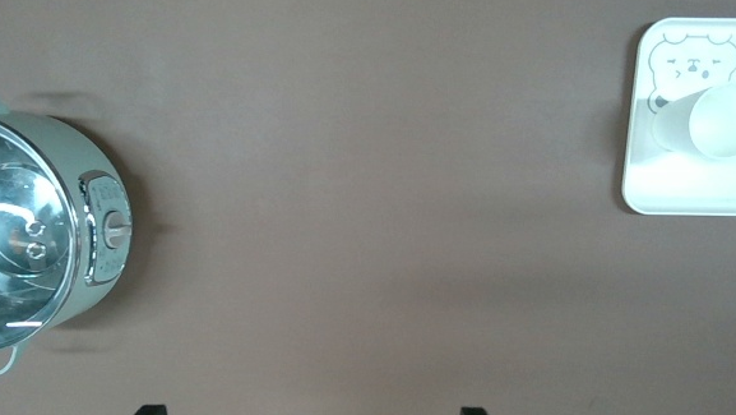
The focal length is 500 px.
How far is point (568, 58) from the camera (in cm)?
56.8
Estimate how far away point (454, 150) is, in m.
0.589
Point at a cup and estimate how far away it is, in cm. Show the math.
Pixel: (704, 123)
Edges: (700, 91), (700, 155)
Apparent size = 155 - 91 = 64 px
Actual size ≈ 6.3 cm
Depth = focal length × actual size / apparent size = 500 × 6.3 / 64 = 49.2 cm
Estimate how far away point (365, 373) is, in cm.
64.0
